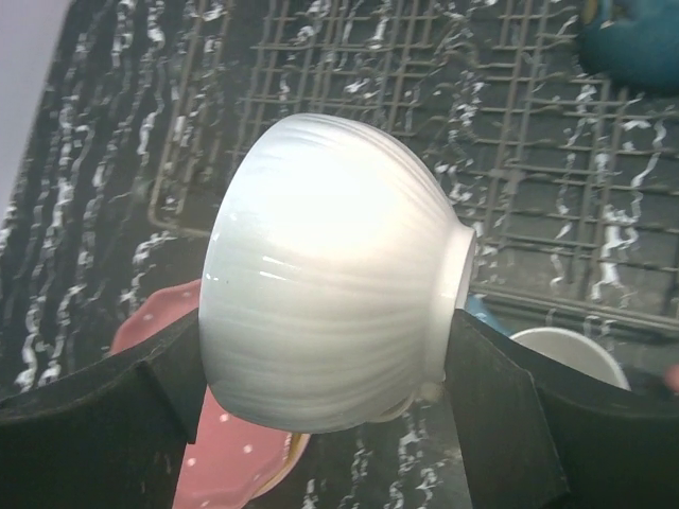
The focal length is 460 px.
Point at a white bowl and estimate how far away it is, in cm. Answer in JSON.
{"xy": [342, 251], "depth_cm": 12.3}
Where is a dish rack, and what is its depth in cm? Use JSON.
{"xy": [613, 188], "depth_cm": 35.7}
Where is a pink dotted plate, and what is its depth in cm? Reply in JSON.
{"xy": [242, 456], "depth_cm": 38.3}
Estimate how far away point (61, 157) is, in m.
0.590
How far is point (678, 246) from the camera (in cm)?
33.8
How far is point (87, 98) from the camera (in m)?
0.589
